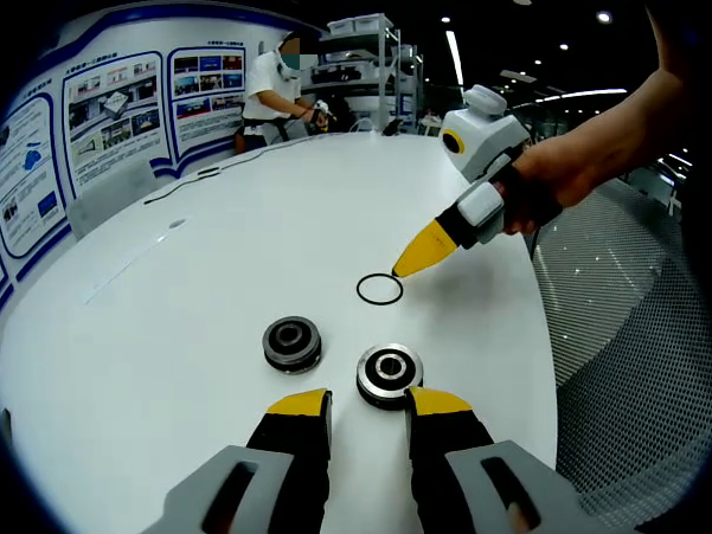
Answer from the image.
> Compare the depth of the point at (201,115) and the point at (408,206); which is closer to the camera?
The point at (408,206)
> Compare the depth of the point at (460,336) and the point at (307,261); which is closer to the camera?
The point at (460,336)
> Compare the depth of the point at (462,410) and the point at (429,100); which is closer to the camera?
The point at (462,410)
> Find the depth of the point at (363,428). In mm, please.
Approximately 130 millimetres
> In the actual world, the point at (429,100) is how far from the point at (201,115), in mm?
Approximately 4760 millimetres
